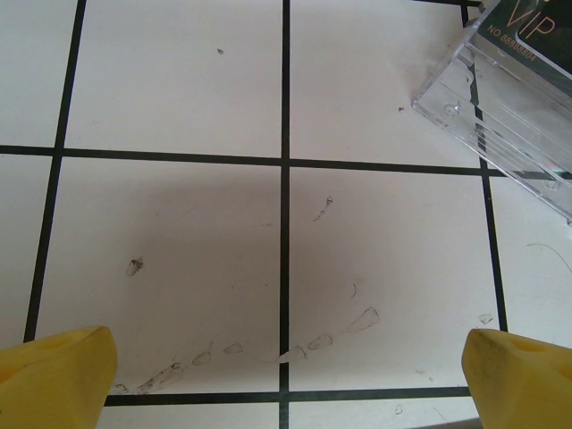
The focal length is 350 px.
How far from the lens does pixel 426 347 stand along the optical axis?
0.153m

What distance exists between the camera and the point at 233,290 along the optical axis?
0.149m

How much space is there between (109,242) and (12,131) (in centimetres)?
6.6

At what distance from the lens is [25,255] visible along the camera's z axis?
0.143m

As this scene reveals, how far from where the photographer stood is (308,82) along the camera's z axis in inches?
6.86

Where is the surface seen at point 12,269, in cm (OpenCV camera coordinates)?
(-10.9, 2.1, 14.1)

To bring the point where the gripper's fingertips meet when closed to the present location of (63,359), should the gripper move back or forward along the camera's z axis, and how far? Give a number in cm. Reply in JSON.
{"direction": "back", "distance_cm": 2.1}

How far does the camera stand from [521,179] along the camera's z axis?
0.575ft

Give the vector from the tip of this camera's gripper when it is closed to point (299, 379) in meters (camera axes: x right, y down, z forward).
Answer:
(0.005, 0.032, 0.050)

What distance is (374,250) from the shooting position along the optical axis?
159 mm

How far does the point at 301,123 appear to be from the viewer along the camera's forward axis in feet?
0.554

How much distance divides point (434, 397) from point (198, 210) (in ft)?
0.422

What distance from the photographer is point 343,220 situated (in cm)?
16.1

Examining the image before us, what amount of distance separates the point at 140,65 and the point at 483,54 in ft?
0.539

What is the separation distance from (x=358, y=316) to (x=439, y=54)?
0.143 meters

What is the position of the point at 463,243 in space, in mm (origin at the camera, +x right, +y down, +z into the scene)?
(84, 13, 165)

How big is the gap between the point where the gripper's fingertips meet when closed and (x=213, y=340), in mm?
61

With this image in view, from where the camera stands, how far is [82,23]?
0.168 m

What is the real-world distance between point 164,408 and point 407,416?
9.9 cm

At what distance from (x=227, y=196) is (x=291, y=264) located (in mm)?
41

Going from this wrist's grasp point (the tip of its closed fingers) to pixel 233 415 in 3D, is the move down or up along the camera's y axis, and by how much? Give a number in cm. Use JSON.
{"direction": "down", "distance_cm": 4.4}

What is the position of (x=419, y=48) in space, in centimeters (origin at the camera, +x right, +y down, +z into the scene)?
(7.2, -8.9, 18.6)
